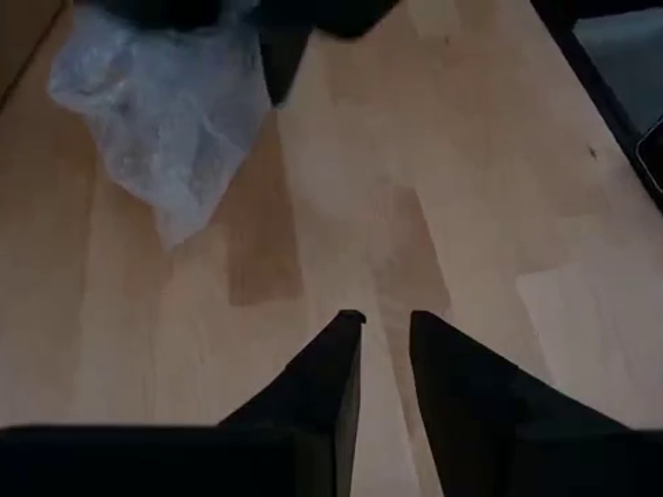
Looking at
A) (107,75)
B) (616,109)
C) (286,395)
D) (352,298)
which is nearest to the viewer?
(286,395)

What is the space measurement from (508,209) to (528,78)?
0.13m

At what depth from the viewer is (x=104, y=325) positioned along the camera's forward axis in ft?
0.85

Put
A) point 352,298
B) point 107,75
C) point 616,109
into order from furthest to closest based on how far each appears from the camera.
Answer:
point 616,109 → point 352,298 → point 107,75

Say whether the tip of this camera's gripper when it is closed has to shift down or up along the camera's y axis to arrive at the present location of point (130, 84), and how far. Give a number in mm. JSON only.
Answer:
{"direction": "up", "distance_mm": 98}

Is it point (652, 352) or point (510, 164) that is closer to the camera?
point (652, 352)

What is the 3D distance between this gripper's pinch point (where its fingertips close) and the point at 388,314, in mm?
154

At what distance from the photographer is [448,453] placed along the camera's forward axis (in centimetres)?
7.9

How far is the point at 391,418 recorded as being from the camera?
0.762 ft

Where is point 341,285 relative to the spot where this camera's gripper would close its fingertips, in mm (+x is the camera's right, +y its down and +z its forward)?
(-6, 2, 161)

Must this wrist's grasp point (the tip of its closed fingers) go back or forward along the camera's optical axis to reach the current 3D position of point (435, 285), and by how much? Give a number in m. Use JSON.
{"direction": "forward", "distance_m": 0.161}

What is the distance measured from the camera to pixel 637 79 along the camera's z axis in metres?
1.41

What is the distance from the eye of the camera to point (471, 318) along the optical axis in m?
0.26

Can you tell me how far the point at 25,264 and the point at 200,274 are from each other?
109 millimetres

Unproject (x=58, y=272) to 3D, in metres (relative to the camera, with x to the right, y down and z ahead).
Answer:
(-0.166, 0.015, 0.275)

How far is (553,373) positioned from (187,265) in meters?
0.22

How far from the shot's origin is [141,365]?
24.7 centimetres

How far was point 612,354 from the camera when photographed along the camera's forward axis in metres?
0.25

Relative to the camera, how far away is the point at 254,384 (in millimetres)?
241

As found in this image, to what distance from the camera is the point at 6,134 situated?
32.8cm

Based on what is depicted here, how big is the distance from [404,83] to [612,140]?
162mm

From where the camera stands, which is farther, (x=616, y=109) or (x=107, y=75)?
(x=616, y=109)

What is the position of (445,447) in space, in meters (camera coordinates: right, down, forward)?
(0.021, 0.036, 0.080)

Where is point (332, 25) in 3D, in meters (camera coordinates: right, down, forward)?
(0.000, -0.093, 0.186)

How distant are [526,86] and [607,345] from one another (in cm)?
21.2

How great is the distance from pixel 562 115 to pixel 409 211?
6.07 inches

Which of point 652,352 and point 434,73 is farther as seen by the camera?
point 434,73
